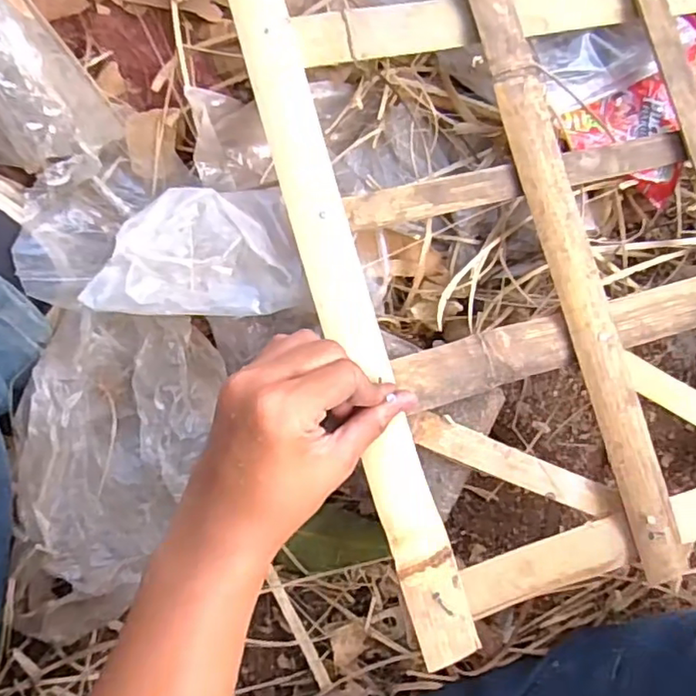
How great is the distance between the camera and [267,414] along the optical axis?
11.10 inches

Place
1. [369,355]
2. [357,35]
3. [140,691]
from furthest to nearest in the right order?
[357,35] > [369,355] > [140,691]

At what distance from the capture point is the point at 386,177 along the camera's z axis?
1.390 feet

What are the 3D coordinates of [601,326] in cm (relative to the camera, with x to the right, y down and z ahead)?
(15.7, -1.3, 35.0)

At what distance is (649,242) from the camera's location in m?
0.407

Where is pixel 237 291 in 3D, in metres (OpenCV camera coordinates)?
(-0.059, -0.033, 0.378)

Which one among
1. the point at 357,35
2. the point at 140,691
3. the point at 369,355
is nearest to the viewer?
the point at 140,691

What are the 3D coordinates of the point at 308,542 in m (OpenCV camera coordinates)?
(-0.021, 0.130, 0.419)

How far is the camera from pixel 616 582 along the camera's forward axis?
15.77 inches

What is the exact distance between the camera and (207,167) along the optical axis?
417 millimetres

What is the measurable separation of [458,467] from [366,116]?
0.252 meters

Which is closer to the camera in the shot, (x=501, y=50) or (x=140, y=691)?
(x=140, y=691)

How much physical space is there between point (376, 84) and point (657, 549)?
1.166 feet

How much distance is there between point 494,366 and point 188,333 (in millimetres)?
189

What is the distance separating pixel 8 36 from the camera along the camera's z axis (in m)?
0.382

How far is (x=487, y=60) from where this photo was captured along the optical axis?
375mm

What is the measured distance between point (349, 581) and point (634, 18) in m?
0.442

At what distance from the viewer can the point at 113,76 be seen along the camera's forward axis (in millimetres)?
458

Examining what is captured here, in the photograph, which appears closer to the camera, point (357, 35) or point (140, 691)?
point (140, 691)

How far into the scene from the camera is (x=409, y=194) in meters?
0.370

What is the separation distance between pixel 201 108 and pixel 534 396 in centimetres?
28.4

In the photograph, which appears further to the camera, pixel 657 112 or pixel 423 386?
pixel 657 112

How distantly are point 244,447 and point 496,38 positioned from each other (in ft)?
0.952
